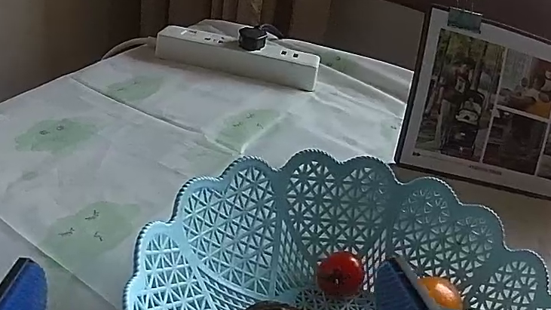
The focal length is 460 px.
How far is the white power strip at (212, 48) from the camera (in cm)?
51.9
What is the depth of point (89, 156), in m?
0.341
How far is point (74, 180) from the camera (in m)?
0.313
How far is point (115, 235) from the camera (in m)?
0.272
